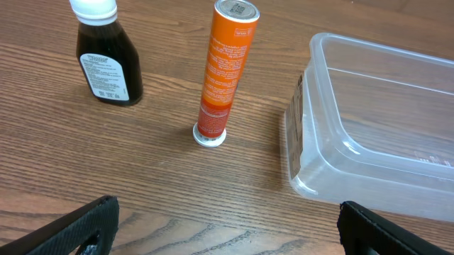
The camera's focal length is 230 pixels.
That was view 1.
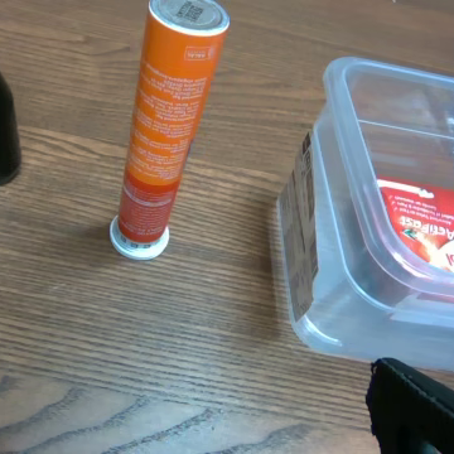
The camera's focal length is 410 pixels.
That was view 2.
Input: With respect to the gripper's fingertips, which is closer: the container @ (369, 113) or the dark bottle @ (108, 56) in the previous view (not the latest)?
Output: The dark bottle
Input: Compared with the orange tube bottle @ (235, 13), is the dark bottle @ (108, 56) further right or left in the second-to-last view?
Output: Left
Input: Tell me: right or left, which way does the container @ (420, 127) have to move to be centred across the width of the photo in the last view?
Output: Left
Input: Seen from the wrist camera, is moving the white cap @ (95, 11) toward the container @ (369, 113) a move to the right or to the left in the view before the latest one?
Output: Right
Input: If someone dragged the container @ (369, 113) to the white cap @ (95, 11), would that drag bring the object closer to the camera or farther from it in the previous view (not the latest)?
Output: Closer
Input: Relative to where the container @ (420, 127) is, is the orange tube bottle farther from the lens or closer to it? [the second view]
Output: Closer
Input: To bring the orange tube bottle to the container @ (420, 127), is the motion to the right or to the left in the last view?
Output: Right
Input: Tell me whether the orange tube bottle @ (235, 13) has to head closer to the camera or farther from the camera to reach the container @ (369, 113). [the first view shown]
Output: Farther
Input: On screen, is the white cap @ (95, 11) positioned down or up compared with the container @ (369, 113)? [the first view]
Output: Up
